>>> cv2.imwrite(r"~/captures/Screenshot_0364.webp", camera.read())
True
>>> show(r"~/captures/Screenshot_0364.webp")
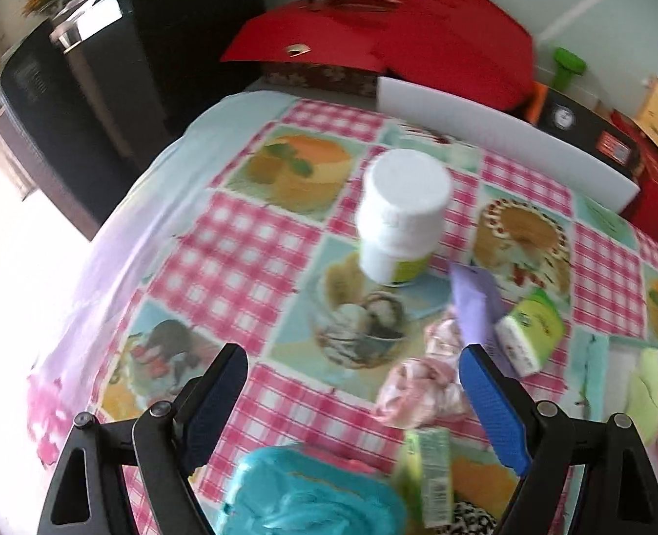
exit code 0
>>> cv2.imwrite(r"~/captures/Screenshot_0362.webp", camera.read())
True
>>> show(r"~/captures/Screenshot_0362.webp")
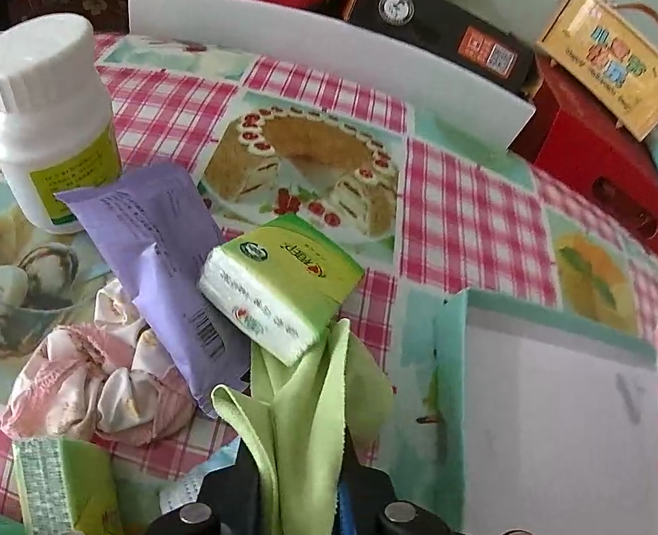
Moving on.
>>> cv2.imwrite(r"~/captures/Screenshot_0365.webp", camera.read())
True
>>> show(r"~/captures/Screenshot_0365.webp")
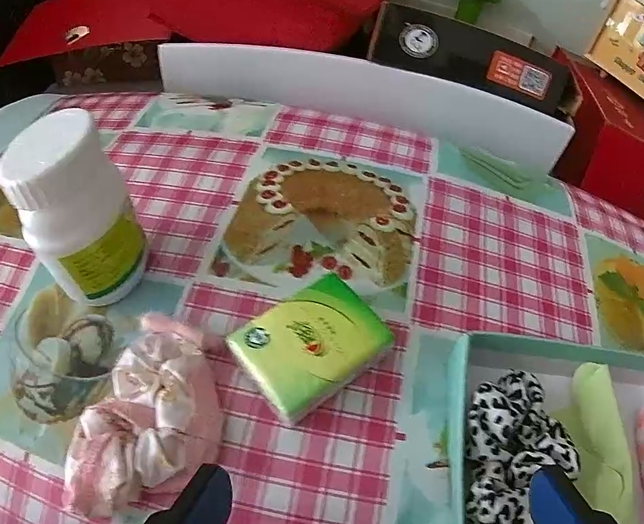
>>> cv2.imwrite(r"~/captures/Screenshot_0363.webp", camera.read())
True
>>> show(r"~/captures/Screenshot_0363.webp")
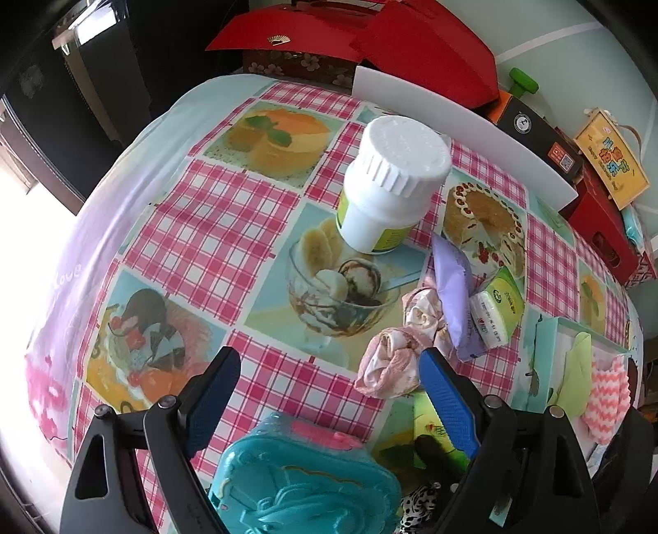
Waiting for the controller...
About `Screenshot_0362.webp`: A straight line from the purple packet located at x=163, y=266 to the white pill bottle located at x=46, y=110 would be 0.077 metres long.
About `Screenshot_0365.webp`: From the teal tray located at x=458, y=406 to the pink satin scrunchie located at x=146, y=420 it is 0.134 metres.
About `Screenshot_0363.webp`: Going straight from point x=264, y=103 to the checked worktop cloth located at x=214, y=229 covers 0.184 metres.
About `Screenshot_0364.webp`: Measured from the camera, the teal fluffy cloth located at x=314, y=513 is 0.094 metres away.
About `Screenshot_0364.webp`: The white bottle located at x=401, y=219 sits 0.154 metres from the camera.
